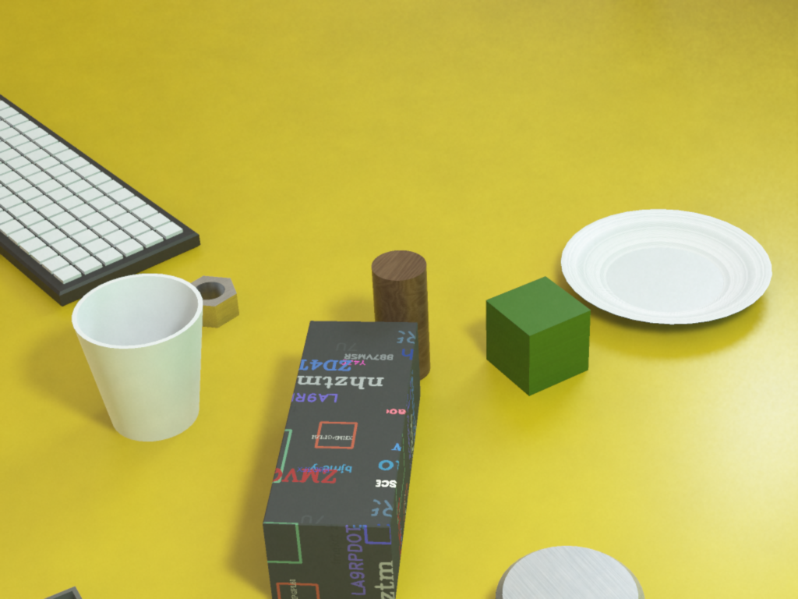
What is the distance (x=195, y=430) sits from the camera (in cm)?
104.3

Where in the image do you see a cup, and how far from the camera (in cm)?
[148, 373], 99.0 cm

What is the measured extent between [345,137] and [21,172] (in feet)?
0.961

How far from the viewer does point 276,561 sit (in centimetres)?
88.6

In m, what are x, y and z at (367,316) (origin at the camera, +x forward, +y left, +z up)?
(1.147, 0.024, -0.013)

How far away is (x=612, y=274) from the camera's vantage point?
1.173m

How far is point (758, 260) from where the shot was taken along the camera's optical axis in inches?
45.57

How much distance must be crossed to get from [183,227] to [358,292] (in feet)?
0.556

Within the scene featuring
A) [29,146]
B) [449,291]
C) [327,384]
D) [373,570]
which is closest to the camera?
[373,570]

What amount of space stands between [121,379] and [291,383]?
5.44 inches

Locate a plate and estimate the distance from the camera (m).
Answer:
[666, 266], 1.178 m

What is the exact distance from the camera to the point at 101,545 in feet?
3.122

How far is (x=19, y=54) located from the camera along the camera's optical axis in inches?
61.54

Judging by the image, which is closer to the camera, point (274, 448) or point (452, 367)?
point (274, 448)

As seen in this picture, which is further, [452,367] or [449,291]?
[449,291]

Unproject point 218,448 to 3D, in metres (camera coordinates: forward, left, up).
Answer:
(1.026, 0.124, -0.102)

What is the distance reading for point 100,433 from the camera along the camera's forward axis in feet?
3.426

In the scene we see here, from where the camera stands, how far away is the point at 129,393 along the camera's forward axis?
1003 mm

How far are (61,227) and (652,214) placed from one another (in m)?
0.487
